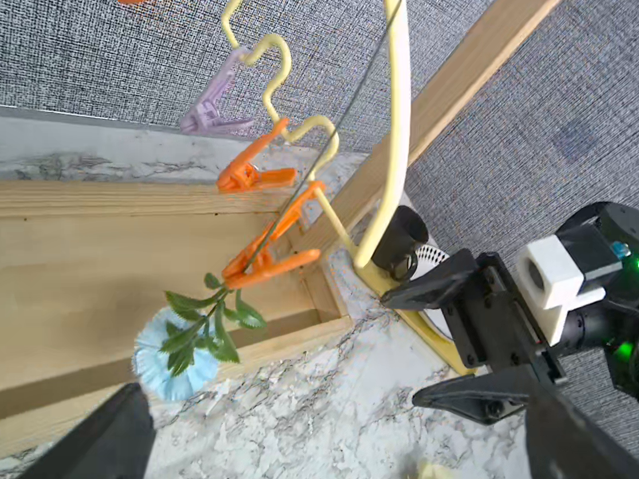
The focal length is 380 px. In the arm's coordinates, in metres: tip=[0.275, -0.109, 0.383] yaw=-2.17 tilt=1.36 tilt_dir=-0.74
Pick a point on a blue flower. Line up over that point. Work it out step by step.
Blue flower: pixel (151, 360)
Going straight down, the gripper lands: below the picture
Gap right in the picture ≈ -0.008 m
Gap up in the picture ≈ 0.101 m
Picture right, in the arm's axes = (cos(yaw), sin(yaw)) = (cos(-2.17), sin(-2.17)) = (-0.564, -0.826)
Picture up, in the arm's axes = (-sin(yaw), cos(yaw)) = (0.826, -0.564)
Move = gap right × picture right + gap up × picture up = -0.008 × (-0.564, -0.826) + 0.101 × (0.826, -0.564) = (0.088, -0.050) m
New position = tip + move = (0.275, -0.109) + (0.088, -0.050) = (0.363, -0.159) m
Length of the move = √(0.088² + (-0.050)²) = 0.101 m
Lined up to begin with (within 0.02 m)? 0.101 ≥ 0.02, so no
